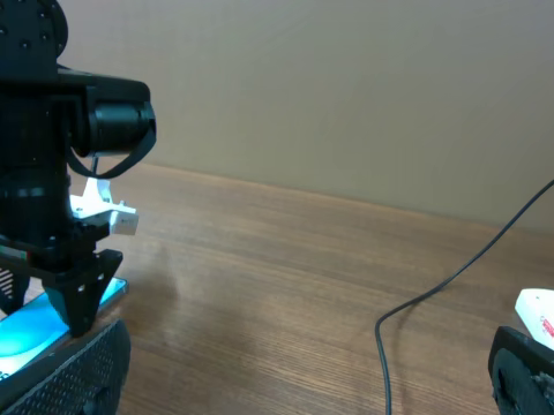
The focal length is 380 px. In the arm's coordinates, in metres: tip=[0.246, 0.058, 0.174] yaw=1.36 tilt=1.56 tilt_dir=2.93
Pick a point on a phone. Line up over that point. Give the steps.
Phone: at (8, 337)
Spot straight below the gripper: below the image
Error right in the image: about -0.244 m
Error up in the image: about 0.162 m
Image right, in the arm's axes = (cos(yaw), sin(yaw)) = (cos(1.36), sin(1.36)) = (0.209, 0.978)
Image up, in the arm's axes = (-sin(yaw), cos(yaw)) = (-0.978, 0.209)
Move = error right * image right + error up * image up = -0.244 * (0.209, 0.978) + 0.162 * (-0.978, 0.209) = (-0.209, -0.205) m
New position = tip + move = (0.246, 0.058) + (-0.209, -0.205) = (0.037, -0.147) m
Distance to move = sqrt((-0.209)^2 + (-0.205)^2) = 0.293 m
Lined up before the move (within 0.02 m)? 0.293 >= 0.02, so no
